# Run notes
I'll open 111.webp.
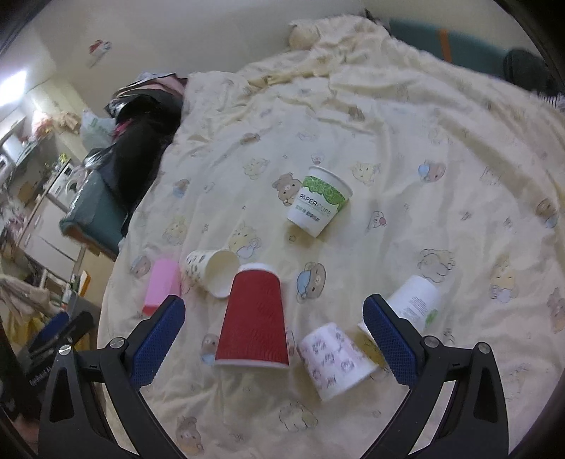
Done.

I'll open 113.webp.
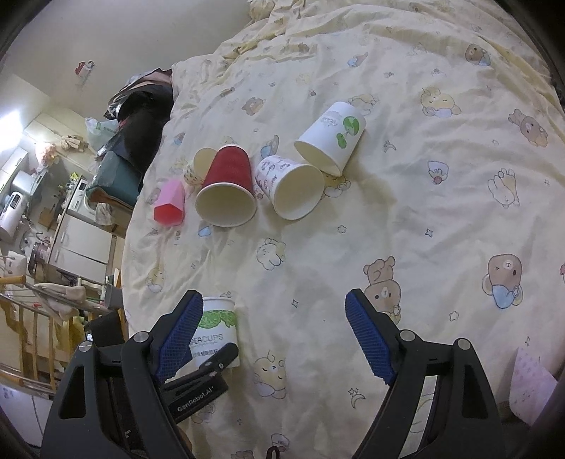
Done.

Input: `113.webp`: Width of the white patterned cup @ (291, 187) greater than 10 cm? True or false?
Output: False
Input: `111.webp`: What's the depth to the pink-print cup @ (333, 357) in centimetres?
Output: About 17.6 cm
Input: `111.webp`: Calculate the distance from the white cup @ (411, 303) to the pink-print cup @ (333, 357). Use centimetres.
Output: About 8.9 cm
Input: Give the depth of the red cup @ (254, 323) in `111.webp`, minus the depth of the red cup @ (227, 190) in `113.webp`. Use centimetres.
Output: -6.3 cm
